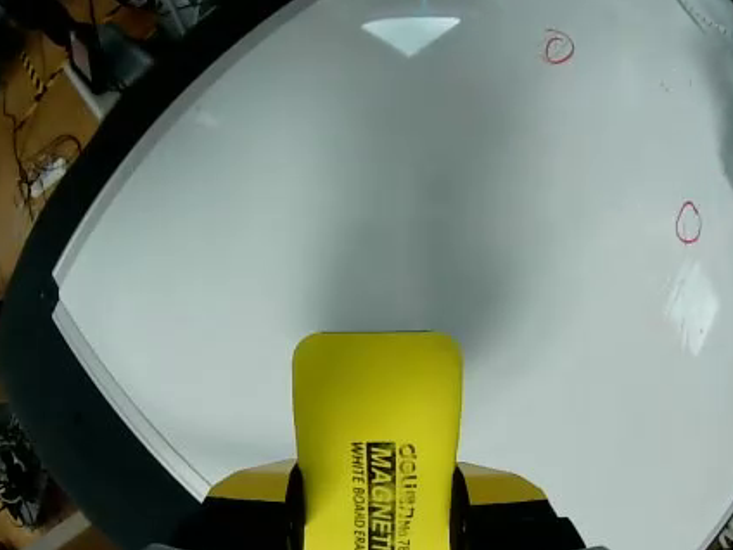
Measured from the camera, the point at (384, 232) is 189 mm away.
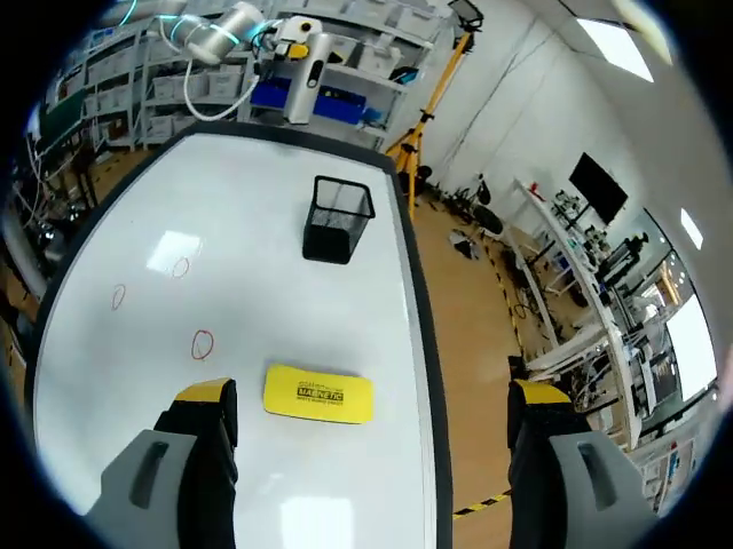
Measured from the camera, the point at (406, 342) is 313 mm away.
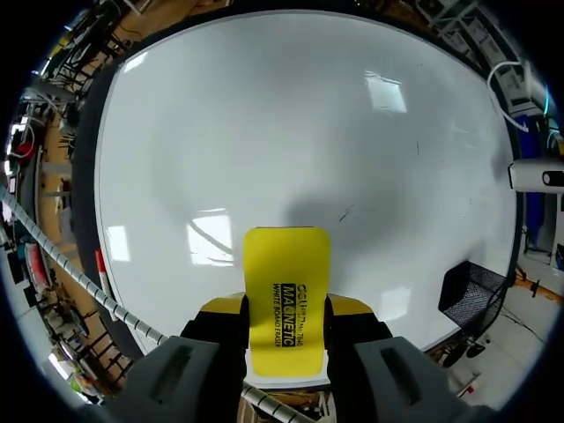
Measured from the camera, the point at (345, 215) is 177 mm away.
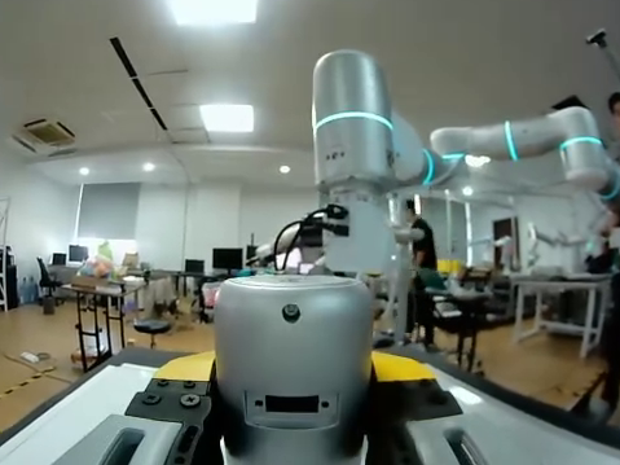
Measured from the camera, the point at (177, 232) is 4442 mm away.
